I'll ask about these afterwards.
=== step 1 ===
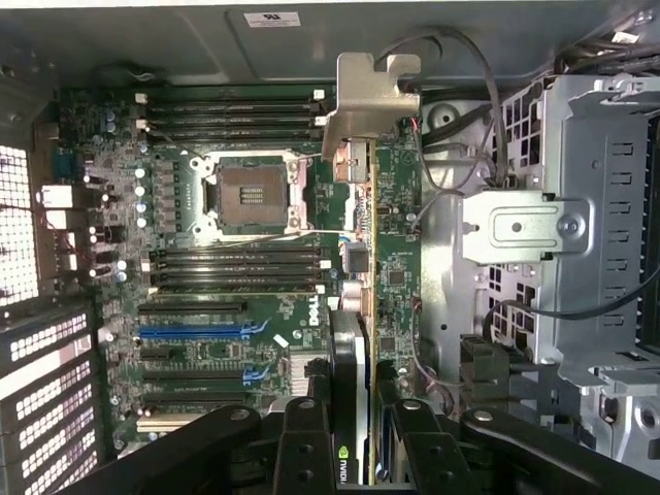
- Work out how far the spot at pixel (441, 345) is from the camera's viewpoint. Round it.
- Approx. 37 centimeters.
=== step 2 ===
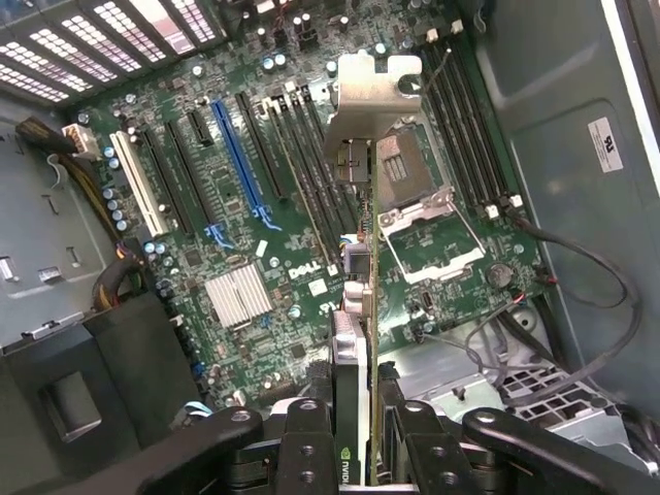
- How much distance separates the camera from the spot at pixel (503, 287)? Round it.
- Approx. 34 centimeters.
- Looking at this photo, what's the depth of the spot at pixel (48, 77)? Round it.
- Approx. 27 centimeters.
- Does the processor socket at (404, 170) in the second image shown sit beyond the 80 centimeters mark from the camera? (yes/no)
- No.
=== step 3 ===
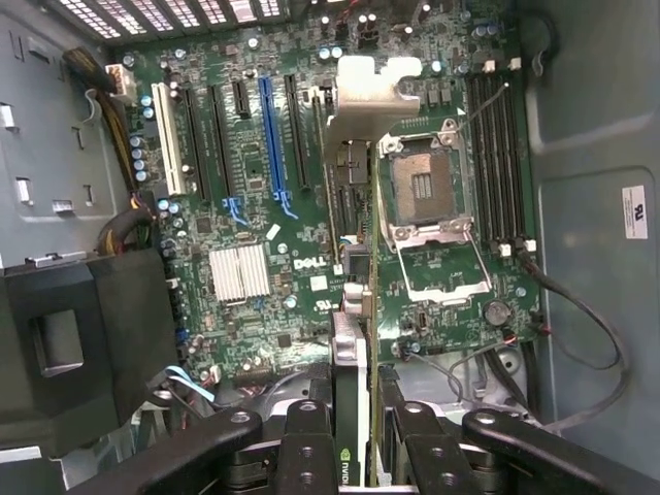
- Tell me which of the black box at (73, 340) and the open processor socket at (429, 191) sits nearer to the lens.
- The black box.
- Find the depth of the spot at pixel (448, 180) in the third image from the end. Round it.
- Approx. 36 centimeters.
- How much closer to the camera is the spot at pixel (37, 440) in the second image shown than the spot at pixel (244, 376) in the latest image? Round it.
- 15 centimeters.
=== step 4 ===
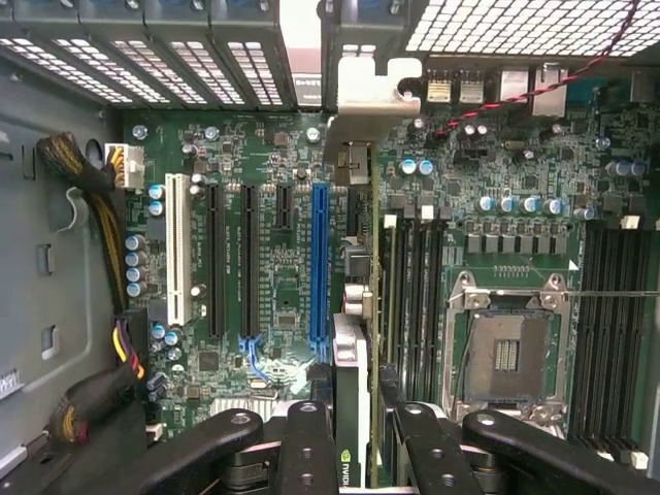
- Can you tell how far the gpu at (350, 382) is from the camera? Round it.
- Approx. 13 centimeters.
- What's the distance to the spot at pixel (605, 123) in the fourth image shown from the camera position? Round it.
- Approx. 24 centimeters.
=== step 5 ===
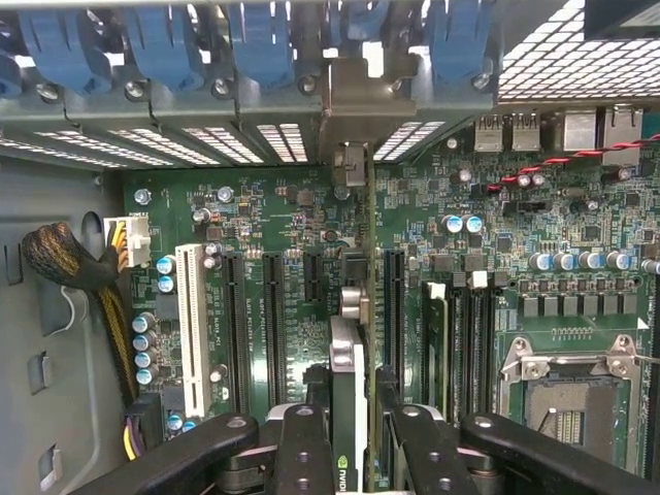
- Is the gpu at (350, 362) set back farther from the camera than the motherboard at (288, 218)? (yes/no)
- No.
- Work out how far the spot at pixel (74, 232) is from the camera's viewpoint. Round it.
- Approx. 18 centimeters.
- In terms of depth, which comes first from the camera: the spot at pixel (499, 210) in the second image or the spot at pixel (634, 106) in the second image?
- The spot at pixel (634, 106) in the second image.
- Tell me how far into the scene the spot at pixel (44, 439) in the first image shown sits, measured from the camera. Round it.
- Approx. 29 centimeters.
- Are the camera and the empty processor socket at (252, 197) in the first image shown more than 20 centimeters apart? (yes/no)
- Yes.
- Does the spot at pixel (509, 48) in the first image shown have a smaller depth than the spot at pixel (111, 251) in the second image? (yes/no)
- Yes.
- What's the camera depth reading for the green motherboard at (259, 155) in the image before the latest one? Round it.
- Approx. 24 centimeters.
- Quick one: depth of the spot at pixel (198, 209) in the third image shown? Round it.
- Approx. 33 centimeters.
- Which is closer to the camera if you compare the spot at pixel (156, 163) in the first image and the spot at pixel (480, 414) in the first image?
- The spot at pixel (480, 414) in the first image.
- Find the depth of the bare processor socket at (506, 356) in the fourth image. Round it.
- Approx. 25 centimeters.
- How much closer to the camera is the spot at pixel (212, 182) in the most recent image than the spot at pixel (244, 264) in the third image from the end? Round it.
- 13 centimeters.
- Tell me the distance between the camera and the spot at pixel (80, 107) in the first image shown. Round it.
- Approx. 34 centimeters.
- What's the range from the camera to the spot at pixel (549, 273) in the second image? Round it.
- Approx. 34 centimeters.
